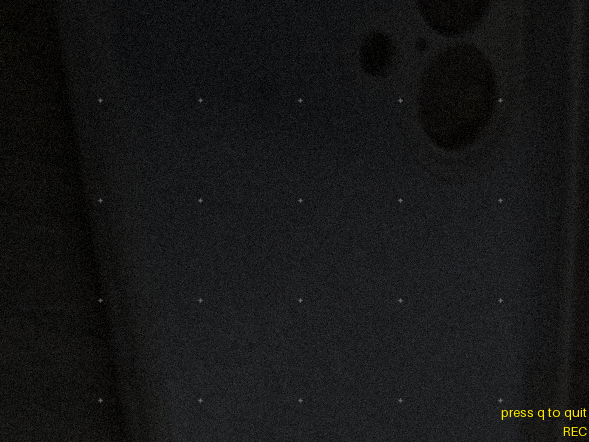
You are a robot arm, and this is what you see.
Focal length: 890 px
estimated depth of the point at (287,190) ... 5 inches
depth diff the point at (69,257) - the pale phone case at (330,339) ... -1 inch
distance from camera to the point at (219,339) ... 5 inches
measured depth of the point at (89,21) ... 4 inches
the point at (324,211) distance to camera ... 5 inches
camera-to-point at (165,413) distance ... 5 inches
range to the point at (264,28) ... 5 inches
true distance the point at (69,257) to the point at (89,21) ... 1 inch
